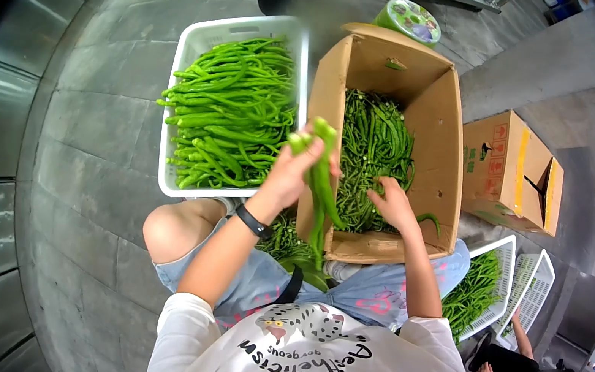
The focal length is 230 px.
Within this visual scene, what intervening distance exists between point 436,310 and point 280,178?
380mm

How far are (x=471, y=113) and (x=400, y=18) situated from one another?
18.09 inches

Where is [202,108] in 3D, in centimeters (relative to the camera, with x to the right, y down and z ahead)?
(-22.5, -18.8, 49.8)

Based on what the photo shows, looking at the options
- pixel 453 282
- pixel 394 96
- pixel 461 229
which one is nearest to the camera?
pixel 453 282

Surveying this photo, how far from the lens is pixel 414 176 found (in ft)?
2.350

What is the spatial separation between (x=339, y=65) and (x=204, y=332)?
0.559 metres

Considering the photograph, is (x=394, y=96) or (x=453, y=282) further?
(x=394, y=96)

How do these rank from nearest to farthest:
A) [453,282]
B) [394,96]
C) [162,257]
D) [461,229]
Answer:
[162,257]
[453,282]
[394,96]
[461,229]

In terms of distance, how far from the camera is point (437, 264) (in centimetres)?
49.1

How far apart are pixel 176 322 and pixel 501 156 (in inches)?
33.92

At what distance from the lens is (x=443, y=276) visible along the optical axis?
0.465 m

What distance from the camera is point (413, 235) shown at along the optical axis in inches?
14.91

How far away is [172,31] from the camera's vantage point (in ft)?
2.700

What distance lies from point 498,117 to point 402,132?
0.380m

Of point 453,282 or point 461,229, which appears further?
point 461,229

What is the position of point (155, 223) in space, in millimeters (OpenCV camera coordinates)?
(-238, 57, 334)

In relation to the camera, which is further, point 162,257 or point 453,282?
point 453,282

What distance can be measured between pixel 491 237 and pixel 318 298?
1.012 metres

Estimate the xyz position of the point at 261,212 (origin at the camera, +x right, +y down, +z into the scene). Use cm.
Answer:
(-5.1, 3.6, 32.3)

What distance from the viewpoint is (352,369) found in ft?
0.761

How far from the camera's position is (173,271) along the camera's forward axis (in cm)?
33.2

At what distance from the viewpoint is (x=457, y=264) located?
459mm

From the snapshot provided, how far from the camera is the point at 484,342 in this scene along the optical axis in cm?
84.9
